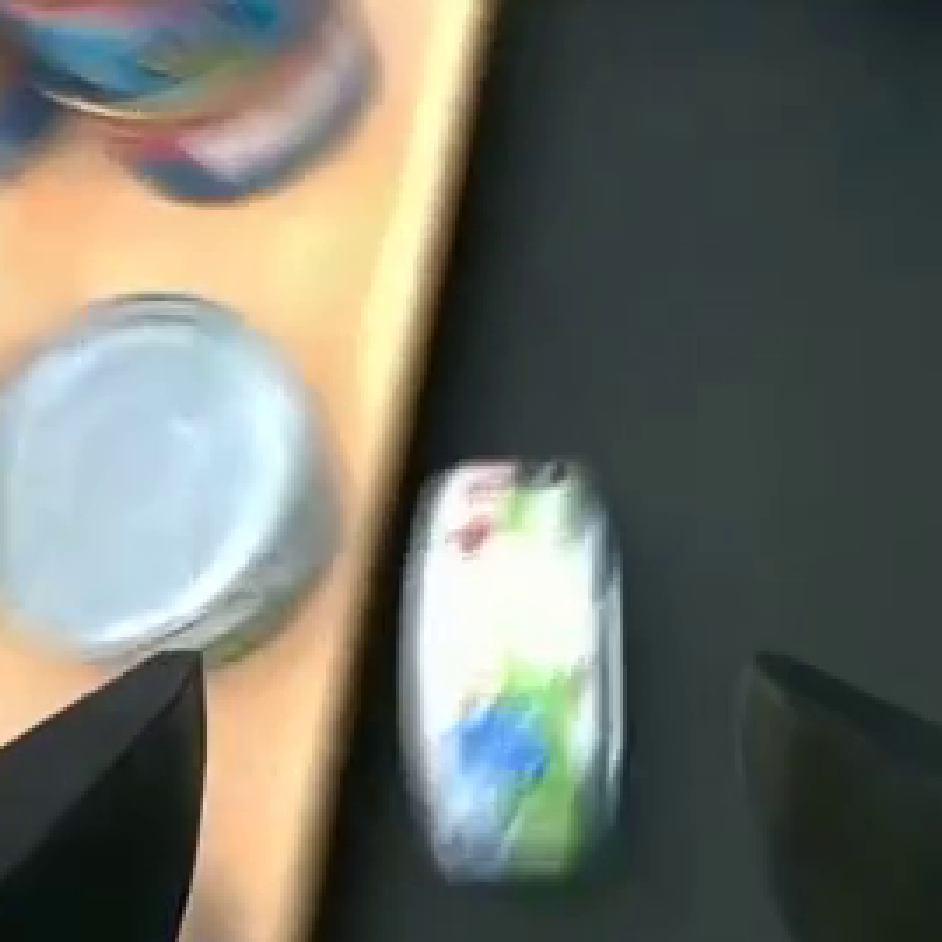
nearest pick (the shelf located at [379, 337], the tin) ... the tin
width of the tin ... 0.042 meters
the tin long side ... 0.082 meters
